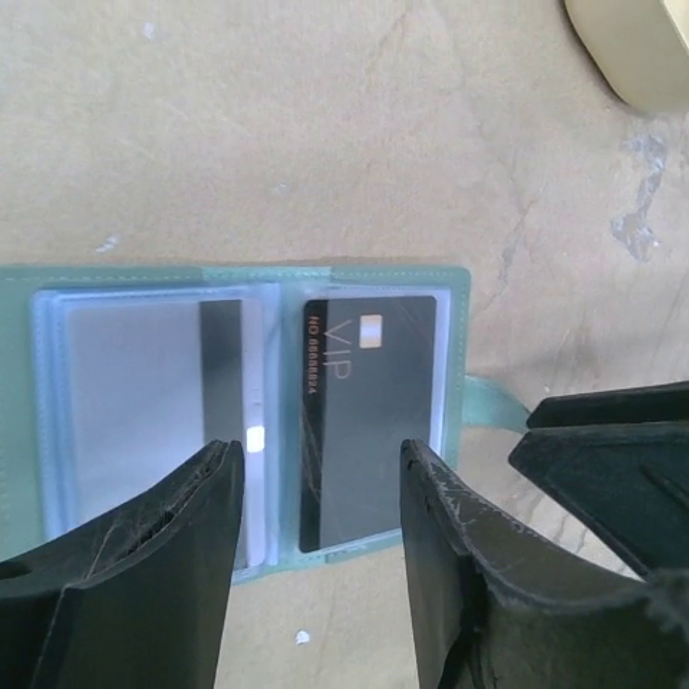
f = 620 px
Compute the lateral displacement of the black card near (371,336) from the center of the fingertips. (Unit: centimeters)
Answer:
right by 1.4cm
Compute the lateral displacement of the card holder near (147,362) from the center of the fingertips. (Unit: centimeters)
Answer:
left by 5.0cm
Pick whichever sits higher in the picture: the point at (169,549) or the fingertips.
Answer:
the fingertips
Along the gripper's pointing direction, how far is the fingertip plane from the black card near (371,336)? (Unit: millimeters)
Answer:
62mm
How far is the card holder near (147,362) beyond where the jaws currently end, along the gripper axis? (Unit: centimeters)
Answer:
3.3cm
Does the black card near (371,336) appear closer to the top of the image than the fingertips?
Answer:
yes
